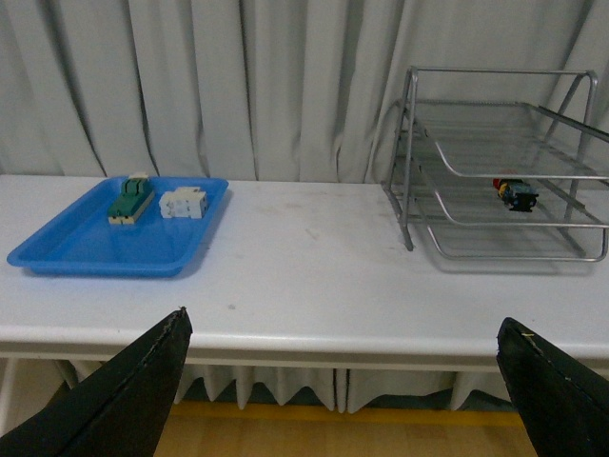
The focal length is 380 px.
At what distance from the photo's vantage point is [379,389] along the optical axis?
43.24 inches

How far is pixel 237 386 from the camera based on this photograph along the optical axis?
1.16 m

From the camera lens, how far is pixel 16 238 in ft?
2.09

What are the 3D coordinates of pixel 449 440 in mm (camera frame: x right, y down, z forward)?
(436, 619, 1131)

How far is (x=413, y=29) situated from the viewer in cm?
66.0

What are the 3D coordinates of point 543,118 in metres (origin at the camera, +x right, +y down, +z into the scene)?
(0.443, -0.214, 0.696)

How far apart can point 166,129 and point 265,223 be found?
30.5 centimetres

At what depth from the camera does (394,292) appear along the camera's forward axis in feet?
1.71

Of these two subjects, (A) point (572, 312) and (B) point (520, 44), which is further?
(B) point (520, 44)

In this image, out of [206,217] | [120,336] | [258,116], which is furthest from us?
[258,116]

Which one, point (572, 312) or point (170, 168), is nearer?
point (572, 312)

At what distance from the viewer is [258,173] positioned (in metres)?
0.84

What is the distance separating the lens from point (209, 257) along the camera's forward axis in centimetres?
59.1

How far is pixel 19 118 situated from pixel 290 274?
68.6 centimetres

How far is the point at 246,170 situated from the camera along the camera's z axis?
2.731 feet

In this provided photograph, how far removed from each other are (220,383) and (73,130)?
80.5cm

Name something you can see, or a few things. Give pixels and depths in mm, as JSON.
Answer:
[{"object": "curtain", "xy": [238, 85], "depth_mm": 719}, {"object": "green-and-cream block", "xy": [128, 200], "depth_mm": 691}, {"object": "white block", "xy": [183, 202], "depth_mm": 678}, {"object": "blue tray", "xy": [87, 250], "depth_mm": 606}]

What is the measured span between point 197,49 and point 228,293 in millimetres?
455
